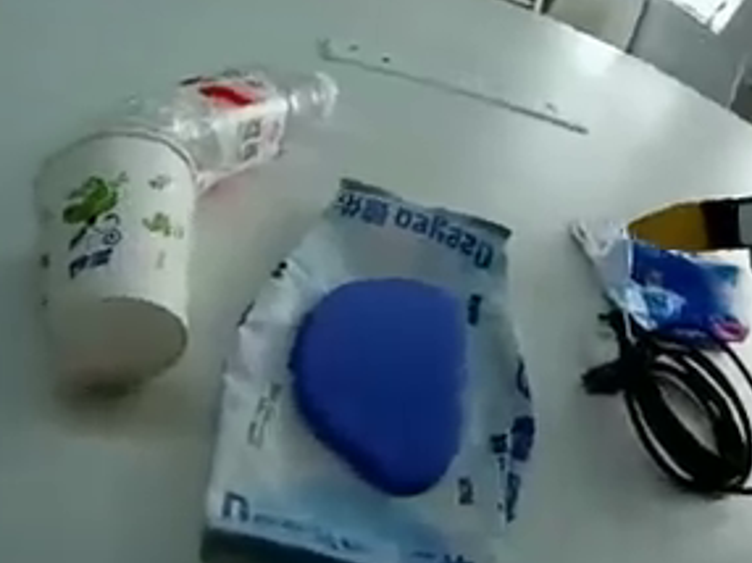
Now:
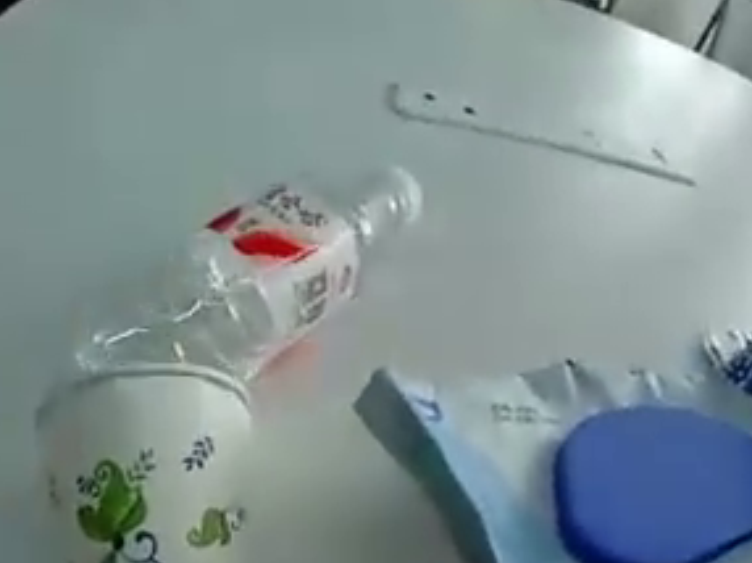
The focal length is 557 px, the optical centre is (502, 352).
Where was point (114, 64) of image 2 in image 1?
[94, 9]
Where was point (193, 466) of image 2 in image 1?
[154, 187]
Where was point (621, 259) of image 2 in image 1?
[505, 167]
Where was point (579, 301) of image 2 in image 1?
[463, 186]
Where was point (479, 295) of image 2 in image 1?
[379, 172]
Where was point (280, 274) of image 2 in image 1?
[228, 114]
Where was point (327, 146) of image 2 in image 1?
[266, 72]
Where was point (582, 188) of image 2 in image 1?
[477, 119]
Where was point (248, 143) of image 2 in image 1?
[203, 65]
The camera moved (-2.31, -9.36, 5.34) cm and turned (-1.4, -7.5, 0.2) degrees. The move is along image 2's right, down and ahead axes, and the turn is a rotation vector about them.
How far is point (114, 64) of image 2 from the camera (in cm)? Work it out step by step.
Same point in image 1: (94, 9)
Lens distortion: too large to triangulate
Depth by eye ~ 31.4 cm
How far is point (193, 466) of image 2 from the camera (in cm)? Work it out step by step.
Same point in image 1: (154, 187)
Lens distortion: too large to triangulate
Depth by eye ~ 12.7 cm
